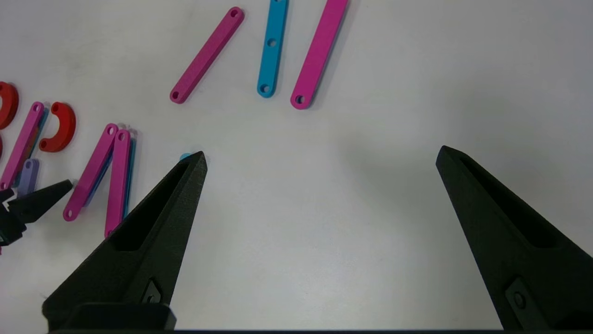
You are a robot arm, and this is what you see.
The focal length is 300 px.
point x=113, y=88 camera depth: 38.2 cm
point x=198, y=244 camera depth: 31.5 cm
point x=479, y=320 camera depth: 23.5 cm
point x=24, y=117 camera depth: 42.3 cm
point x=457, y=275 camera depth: 24.4 cm
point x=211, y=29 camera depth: 35.0 cm
